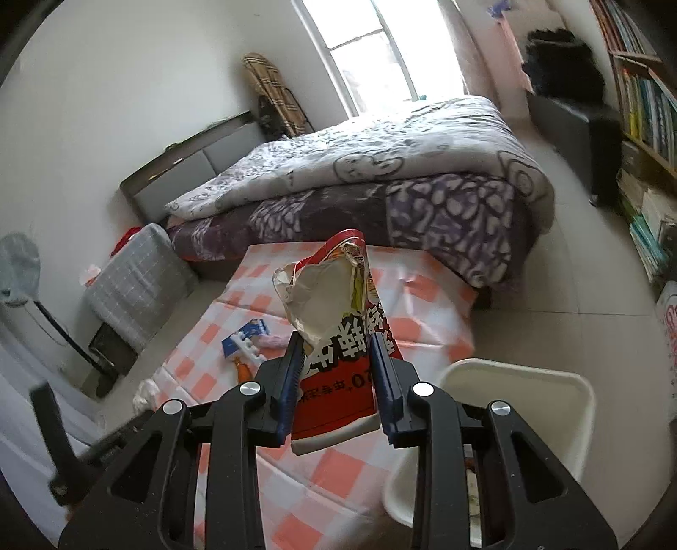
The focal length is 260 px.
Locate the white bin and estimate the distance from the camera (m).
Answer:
(528, 372), 0.247 m

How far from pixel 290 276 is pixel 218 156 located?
232.1cm

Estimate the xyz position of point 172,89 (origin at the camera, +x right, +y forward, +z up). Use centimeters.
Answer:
(-150.4, 153.0, 168.9)

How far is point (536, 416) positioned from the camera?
0.253 metres

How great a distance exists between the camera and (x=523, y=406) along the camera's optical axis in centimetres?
26.3

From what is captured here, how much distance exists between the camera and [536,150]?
46.28 inches

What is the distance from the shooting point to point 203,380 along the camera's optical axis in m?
0.467

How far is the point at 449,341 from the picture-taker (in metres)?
0.348

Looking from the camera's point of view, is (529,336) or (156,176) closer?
(529,336)

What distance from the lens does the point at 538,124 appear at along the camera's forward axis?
4.230 ft

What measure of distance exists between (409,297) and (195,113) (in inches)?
97.74

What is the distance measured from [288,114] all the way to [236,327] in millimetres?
2566

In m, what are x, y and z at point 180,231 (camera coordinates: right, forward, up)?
(-0.953, 1.348, 0.274)

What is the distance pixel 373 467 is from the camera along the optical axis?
0.247 meters

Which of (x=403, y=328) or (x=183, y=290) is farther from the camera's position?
(x=183, y=290)

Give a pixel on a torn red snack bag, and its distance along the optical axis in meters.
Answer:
[339,334], 0.106 meters

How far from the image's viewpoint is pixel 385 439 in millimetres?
271

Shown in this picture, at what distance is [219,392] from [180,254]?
1254mm

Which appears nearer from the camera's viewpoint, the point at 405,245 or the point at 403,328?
the point at 403,328
